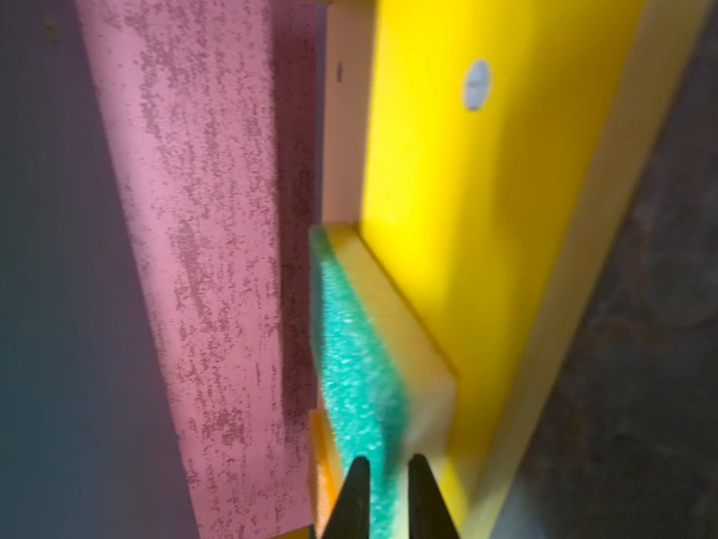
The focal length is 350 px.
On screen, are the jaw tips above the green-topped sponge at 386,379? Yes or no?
No.
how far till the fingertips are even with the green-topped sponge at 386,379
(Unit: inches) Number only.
0.4
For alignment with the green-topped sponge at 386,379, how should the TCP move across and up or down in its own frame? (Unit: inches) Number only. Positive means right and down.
[0.1, -0.8]
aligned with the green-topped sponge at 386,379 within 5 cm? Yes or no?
Yes.
